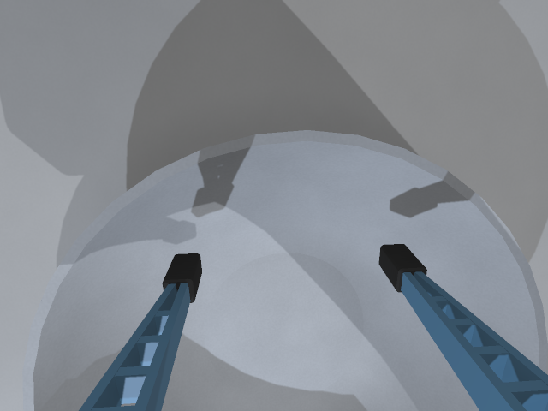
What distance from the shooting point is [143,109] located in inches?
5.26

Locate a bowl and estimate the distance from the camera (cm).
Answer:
[285,280], 14.6 cm

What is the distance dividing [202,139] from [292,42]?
0.171 ft

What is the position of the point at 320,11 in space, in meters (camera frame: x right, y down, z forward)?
(0.018, -0.076, 0.134)

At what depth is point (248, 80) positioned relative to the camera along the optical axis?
136 millimetres

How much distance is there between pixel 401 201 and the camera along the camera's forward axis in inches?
4.73

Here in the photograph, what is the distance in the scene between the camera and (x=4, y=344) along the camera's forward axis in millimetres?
143

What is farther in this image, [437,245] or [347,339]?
[347,339]

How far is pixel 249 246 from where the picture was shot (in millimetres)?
142

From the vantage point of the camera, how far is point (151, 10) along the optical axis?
0.421 ft

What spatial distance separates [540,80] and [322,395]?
0.551ft

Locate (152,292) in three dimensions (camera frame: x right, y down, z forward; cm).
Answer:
(-4.6, 3.3, 13.1)

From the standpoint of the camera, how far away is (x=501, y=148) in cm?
15.0

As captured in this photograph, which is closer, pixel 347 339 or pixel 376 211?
pixel 376 211

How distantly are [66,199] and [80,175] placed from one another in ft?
0.039

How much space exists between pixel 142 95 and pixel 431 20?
0.119m

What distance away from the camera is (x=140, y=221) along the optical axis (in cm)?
10.6
